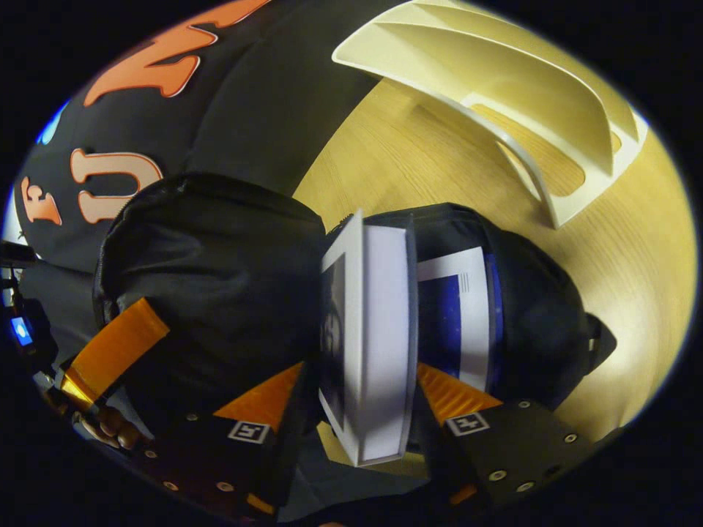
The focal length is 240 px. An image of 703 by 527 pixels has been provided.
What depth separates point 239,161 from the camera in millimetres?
492

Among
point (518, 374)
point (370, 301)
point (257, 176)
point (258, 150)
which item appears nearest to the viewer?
point (370, 301)

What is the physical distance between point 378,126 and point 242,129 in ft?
0.988

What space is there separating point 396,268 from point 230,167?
58.3 cm

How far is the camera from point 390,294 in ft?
0.330

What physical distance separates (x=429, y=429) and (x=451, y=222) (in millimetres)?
184

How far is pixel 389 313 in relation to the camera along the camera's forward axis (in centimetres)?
9.9

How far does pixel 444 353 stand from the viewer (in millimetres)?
175

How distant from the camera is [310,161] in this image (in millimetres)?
584

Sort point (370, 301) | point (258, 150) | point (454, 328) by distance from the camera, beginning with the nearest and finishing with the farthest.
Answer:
point (370, 301)
point (454, 328)
point (258, 150)

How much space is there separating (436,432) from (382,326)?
0.057m

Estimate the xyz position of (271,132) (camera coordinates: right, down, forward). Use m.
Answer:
(-0.184, -0.351, 0.447)

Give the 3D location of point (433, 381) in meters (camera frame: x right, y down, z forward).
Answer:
(0.043, 0.069, 0.102)

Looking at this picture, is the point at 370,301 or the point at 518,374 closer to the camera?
the point at 370,301

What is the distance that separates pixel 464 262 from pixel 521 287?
0.054 meters

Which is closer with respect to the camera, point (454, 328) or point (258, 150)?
point (454, 328)

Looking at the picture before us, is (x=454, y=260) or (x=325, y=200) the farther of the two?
(x=325, y=200)

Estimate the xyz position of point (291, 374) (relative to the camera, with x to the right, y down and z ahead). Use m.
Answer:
(-0.036, 0.075, 0.123)

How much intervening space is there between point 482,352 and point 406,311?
0.105m

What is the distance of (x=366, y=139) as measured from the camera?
0.393 meters

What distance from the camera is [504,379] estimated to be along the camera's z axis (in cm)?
13.0

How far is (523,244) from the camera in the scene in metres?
0.153

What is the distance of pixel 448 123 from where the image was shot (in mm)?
237
